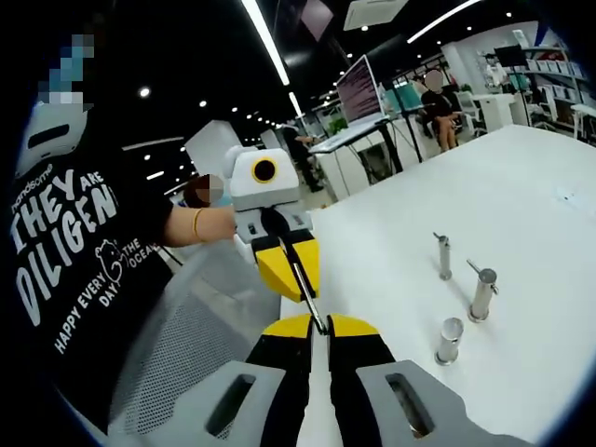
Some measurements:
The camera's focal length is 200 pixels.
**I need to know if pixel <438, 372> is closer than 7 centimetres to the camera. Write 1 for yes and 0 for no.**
0

